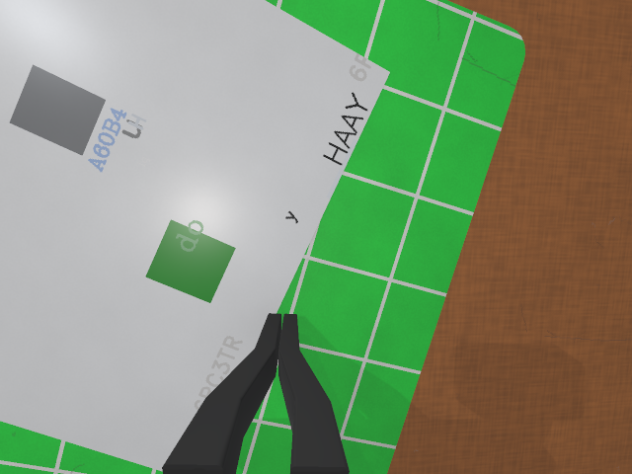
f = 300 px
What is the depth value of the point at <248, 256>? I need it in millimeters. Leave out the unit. 134
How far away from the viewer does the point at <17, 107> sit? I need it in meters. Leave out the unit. 0.118
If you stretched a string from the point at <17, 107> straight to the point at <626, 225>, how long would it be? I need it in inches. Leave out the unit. 11.1
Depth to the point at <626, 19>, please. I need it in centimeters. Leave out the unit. 14.2
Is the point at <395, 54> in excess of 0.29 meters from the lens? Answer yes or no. No
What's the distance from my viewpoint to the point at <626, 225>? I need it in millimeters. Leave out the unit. 154
